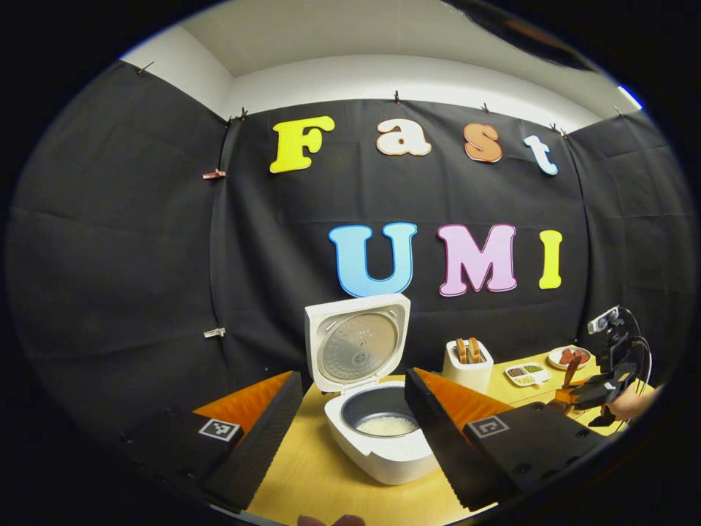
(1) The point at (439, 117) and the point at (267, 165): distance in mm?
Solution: Straight-line distance, the point at (439, 117) to the point at (267, 165): 820 millimetres.
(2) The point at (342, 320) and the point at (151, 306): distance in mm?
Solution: A string stretched from the point at (342, 320) to the point at (151, 306) would measure 602 millimetres.
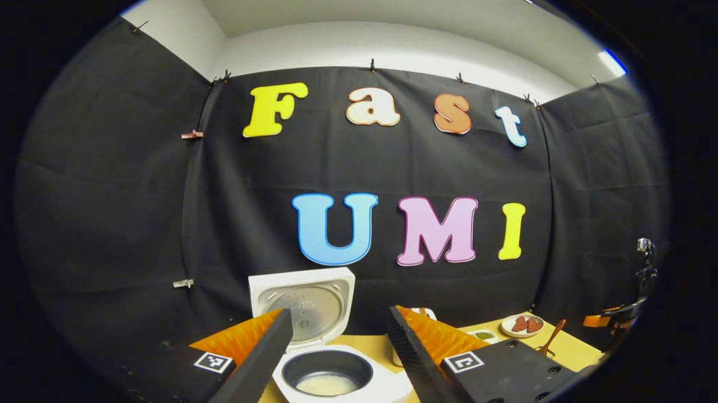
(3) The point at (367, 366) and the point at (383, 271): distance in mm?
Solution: Straight-line distance, the point at (367, 366) to the point at (383, 271): 460 millimetres.
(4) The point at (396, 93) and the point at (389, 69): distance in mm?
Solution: A string stretched from the point at (396, 93) to the point at (389, 69) would measure 172 millimetres.
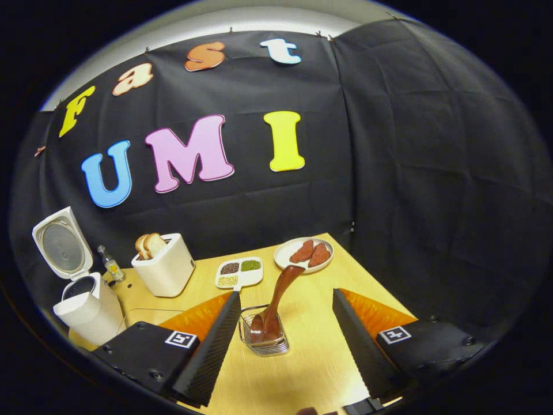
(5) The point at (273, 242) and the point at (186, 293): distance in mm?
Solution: Straight-line distance, the point at (273, 242) to the point at (186, 293): 462 millimetres.
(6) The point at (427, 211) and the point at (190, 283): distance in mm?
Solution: A string stretched from the point at (427, 211) to the point at (190, 283) would measure 907 millimetres.
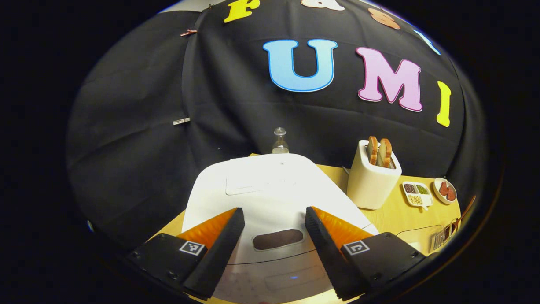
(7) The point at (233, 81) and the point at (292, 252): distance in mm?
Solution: Straight-line distance, the point at (233, 81) to the point at (292, 252): 706 millimetres.
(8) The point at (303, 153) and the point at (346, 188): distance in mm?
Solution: A string stretched from the point at (303, 153) to the point at (346, 188) would measure 274 millimetres.
